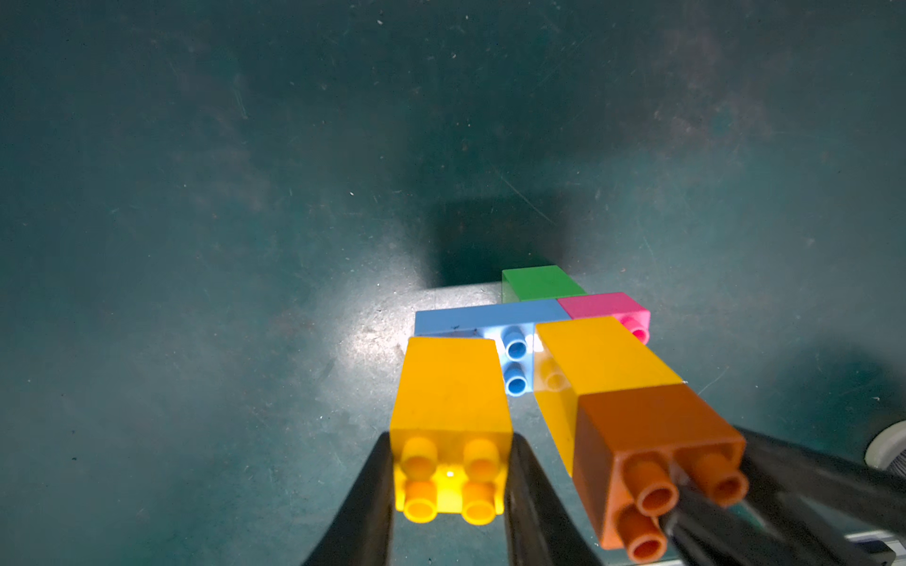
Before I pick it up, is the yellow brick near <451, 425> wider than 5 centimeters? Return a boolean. false
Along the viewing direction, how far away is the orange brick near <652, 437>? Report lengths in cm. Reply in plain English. Around 7.9 centimeters.
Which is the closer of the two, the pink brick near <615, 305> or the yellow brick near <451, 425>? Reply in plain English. Should be the yellow brick.
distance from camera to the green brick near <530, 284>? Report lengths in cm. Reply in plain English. 15.7 centimeters from the camera.
